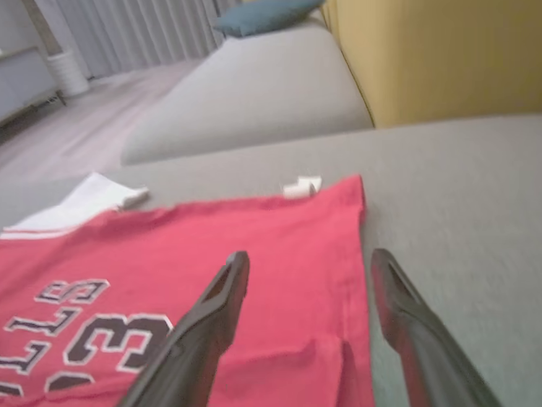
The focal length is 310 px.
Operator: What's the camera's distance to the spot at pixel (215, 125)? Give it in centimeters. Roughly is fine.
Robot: That's 67 cm.
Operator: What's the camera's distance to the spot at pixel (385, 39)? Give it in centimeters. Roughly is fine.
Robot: That's 52 cm.
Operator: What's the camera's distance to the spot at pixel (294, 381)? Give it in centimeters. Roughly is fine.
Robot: That's 16 cm.
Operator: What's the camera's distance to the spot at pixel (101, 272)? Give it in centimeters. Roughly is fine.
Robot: That's 29 cm.
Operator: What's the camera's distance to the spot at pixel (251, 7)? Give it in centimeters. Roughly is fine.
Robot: That's 164 cm.
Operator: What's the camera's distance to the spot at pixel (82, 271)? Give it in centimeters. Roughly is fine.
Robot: That's 30 cm.
